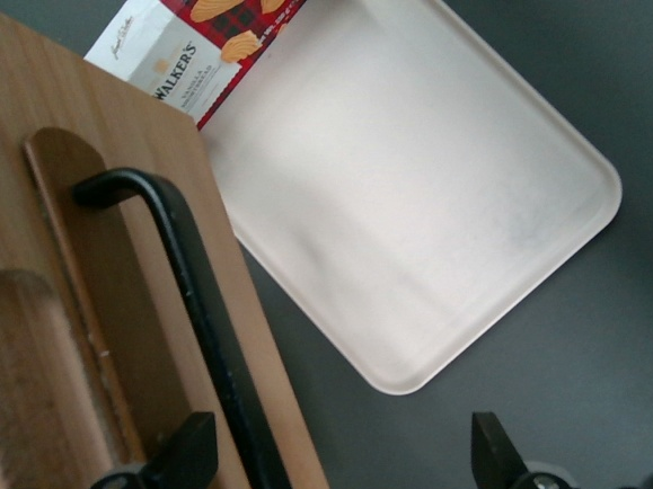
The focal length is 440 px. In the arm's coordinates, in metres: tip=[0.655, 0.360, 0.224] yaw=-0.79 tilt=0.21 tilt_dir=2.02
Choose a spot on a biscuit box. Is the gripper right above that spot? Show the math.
Biscuit box: pixel (185, 51)
Spot straight below the gripper: (408, 313)
Offset right in the image ≈ -0.162 m
Offset up in the image ≈ 0.214 m
Image right, in the arm's axes = (cos(yaw), sin(yaw)) = (cos(-0.79), sin(-0.79)) = (0.704, -0.710)
Image up, in the arm's axes = (-sin(yaw), cos(yaw)) = (0.710, 0.704)
Move = offset right · image right + offset up · image up = -0.162 · (0.704, -0.710) + 0.214 · (0.710, 0.704) = (0.038, 0.266) m
Goal = tip + move = (0.655, 0.360) + (0.038, 0.266) = (0.693, 0.626) m
Length of the move = √(0.038² + 0.266²) = 0.269 m
Lined up (within 0.02 m)? 0.269 ≥ 0.02, so no
